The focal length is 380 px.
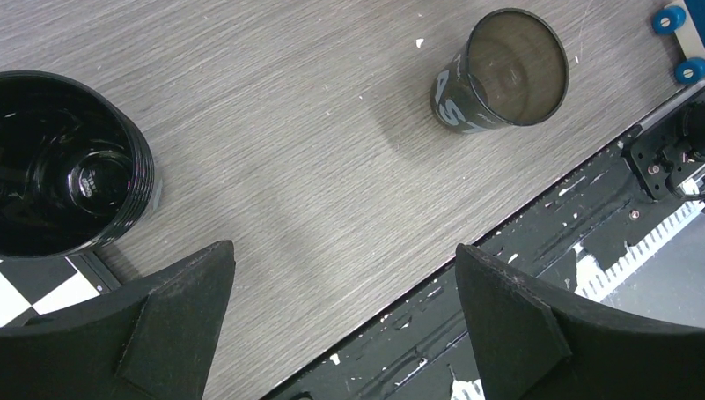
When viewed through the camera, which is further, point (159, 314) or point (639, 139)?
point (639, 139)

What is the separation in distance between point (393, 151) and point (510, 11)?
0.142 m

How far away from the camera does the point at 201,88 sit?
0.312 meters

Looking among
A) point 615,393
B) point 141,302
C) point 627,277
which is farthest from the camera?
point 627,277

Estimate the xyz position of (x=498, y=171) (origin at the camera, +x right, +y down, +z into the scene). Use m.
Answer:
(0.145, -0.028, 0.379)

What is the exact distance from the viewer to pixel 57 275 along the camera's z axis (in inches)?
10.22

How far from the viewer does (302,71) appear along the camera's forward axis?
1.097 feet

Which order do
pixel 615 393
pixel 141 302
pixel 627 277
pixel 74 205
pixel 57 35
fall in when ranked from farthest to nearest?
pixel 627 277 → pixel 57 35 → pixel 74 205 → pixel 141 302 → pixel 615 393

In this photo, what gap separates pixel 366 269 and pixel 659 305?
0.341 meters

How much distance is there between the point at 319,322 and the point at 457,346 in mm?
133

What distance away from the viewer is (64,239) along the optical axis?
0.693 feet

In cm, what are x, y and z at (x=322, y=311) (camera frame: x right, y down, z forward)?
(-2.6, 9.6, 32.6)

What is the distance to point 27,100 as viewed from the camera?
0.191 metres

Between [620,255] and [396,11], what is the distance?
34.7cm

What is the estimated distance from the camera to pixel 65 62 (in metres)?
0.287

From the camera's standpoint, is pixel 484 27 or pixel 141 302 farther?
pixel 484 27

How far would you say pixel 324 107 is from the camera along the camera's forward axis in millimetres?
337

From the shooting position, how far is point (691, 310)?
16.87 inches

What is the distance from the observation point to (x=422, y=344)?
346 millimetres

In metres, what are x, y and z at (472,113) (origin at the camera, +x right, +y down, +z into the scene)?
(0.092, -0.067, 0.293)

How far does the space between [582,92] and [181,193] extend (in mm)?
416

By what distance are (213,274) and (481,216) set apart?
0.299m

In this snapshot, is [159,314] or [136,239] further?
[136,239]
